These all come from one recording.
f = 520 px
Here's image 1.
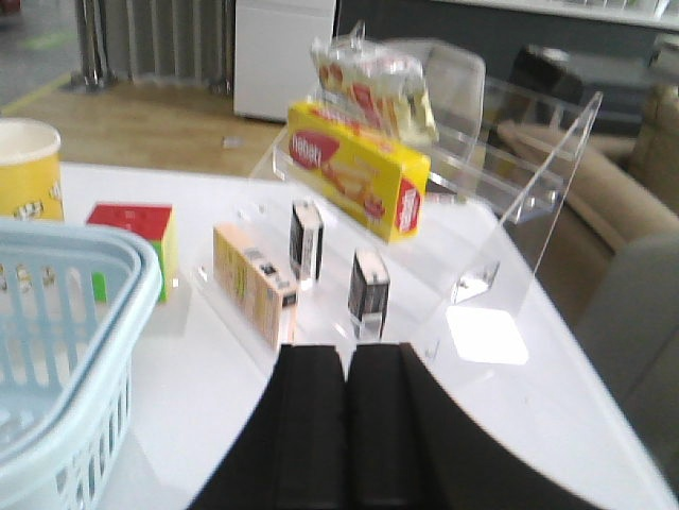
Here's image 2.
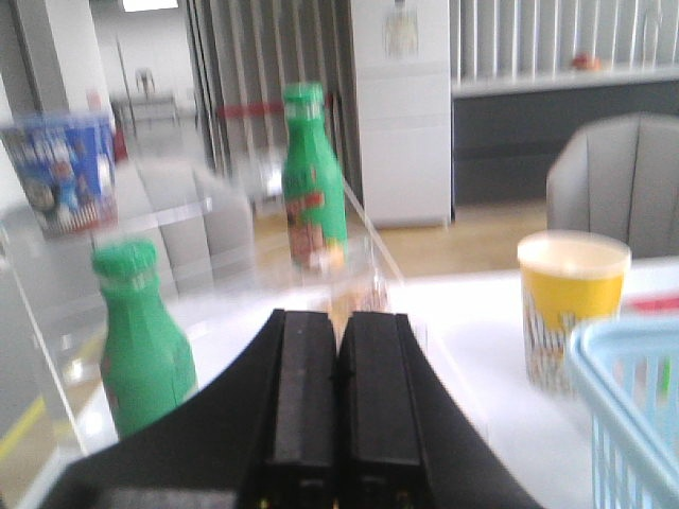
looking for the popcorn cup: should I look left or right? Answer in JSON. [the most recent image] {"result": "right"}
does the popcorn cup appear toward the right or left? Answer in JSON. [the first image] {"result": "left"}
